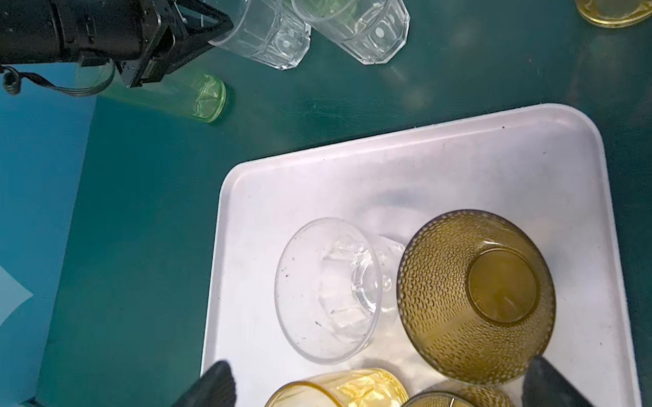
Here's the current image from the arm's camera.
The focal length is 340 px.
<question>What's the depth of pixel (638, 134) in this frame?</question>
<answer>It's roughly 0.206 meters from the lens.</answer>
<question>What's the depth of pixel (255, 332) in this frame?</question>
<answer>It's roughly 0.373 meters from the lens.</answer>
<question>What's the depth of pixel (95, 254) in this frame?</question>
<answer>It's roughly 0.606 meters from the lens.</answer>
<question>What's the depth of pixel (275, 355) in this frame?</question>
<answer>It's roughly 0.353 meters from the lens.</answer>
